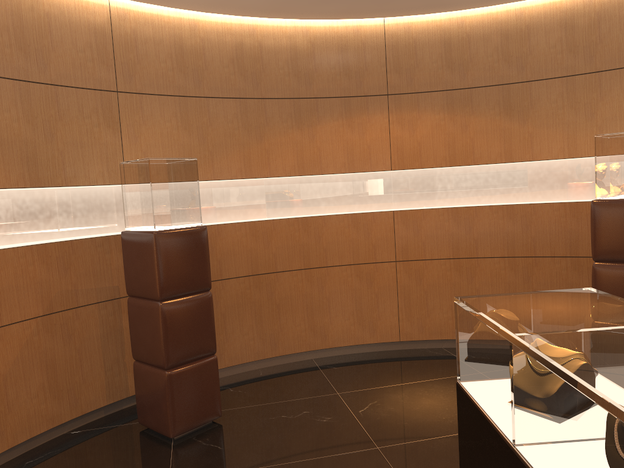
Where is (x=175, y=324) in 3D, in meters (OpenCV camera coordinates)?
(-0.96, 0.63, 3.79)

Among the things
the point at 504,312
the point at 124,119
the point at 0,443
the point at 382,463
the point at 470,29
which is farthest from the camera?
the point at 470,29

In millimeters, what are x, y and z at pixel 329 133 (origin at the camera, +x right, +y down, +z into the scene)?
(177, -986, 5316)

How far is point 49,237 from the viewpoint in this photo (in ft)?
12.9

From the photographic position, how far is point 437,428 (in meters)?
3.79

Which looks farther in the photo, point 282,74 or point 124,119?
point 282,74

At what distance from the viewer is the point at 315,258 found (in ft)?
17.6

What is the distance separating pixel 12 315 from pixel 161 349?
3.37 ft

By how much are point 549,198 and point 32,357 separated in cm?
457

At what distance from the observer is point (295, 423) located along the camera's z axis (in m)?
4.01

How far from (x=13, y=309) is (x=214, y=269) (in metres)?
1.72

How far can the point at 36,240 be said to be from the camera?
386 cm

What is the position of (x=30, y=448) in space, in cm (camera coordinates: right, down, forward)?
(-200, 153, 385)

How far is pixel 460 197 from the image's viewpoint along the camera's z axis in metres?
5.37

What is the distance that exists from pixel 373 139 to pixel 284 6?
1.50 metres

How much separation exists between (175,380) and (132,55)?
104 inches

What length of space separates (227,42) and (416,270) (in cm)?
286

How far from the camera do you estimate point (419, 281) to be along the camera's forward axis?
5.49m

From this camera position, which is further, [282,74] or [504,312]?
[282,74]

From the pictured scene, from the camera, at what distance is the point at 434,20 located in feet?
17.2

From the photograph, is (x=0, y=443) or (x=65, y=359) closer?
(x=0, y=443)

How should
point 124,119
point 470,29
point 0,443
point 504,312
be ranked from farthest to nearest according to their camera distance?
point 470,29 > point 124,119 > point 0,443 > point 504,312

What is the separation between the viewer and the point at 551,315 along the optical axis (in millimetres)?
1927
